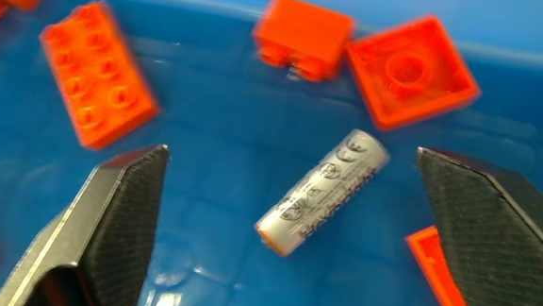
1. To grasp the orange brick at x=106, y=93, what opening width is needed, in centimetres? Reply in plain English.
In reality, the orange brick at x=106, y=93 is 3.3 centimetres wide.
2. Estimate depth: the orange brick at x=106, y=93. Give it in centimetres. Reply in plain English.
Looking through the camera, the orange brick at x=106, y=93 is about 15.3 centimetres away.
